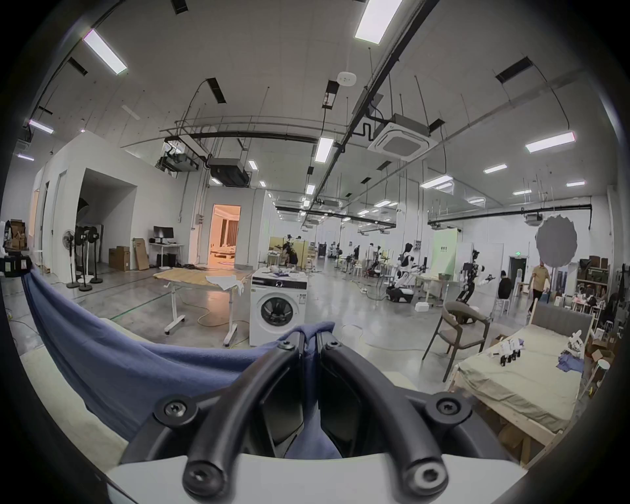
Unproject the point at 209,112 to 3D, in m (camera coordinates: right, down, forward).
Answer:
(-3.550, -4.691, 4.392)

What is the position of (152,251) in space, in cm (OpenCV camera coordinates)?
(-515.8, -1.7, 442.5)

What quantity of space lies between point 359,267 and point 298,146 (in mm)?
5871

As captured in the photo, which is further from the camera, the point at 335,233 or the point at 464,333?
the point at 335,233

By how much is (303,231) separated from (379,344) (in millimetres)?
6874

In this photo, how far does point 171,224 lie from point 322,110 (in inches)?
249.29

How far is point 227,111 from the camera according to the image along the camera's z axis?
4.524m

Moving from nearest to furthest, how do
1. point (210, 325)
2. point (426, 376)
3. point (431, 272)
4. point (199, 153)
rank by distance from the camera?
point (426, 376) < point (210, 325) < point (199, 153) < point (431, 272)

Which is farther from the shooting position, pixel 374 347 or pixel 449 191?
pixel 449 191

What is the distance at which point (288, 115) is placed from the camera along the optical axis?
190.46 inches

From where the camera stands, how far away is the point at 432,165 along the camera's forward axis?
6547 millimetres

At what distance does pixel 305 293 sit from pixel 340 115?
5.481m

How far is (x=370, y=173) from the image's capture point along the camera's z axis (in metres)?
8.563

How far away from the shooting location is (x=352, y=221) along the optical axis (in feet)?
27.823

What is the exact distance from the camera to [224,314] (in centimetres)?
262.3

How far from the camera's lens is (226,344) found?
1.757 metres

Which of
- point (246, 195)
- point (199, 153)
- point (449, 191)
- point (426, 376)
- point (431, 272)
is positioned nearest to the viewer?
point (426, 376)

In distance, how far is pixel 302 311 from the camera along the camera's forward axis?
195.1 centimetres

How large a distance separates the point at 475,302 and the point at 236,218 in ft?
26.382

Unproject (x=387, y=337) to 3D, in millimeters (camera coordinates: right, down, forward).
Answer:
(1078, 1280, 2489)

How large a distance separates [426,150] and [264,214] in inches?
231.55

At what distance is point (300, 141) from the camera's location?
400.4cm
